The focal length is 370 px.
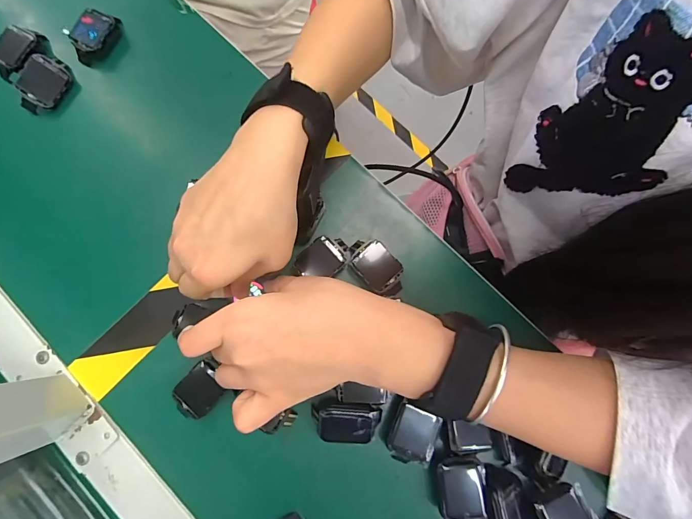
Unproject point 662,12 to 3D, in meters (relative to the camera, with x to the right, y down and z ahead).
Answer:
(0.138, -0.108, 0.171)

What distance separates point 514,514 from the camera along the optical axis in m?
0.29

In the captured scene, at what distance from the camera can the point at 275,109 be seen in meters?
0.23

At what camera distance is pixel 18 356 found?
0.30m

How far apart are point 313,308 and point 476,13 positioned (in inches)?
8.66

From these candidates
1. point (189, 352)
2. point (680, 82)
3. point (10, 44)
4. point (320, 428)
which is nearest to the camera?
point (680, 82)

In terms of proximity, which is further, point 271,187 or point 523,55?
point 523,55

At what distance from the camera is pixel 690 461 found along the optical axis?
188 millimetres

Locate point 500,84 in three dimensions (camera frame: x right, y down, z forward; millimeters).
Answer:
(122, -139, 303)

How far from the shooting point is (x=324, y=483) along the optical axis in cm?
29.3

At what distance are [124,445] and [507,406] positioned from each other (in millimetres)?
285

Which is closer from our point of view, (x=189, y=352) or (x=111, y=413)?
(x=189, y=352)

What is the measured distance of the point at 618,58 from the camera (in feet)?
0.62

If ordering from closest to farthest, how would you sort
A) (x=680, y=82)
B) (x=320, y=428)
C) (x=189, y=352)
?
(x=680, y=82) < (x=189, y=352) < (x=320, y=428)

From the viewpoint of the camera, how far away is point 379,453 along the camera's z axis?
0.30 meters

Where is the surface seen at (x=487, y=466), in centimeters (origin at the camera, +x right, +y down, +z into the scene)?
(11.1, 16.4, 29.5)

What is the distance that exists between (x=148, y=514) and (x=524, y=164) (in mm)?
383

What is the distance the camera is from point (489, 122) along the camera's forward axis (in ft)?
1.04

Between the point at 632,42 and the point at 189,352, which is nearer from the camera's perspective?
the point at 632,42

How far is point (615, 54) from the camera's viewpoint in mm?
189

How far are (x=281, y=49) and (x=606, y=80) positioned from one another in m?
0.56

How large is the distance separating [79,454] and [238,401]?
16.6cm

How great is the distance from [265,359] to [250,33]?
549mm
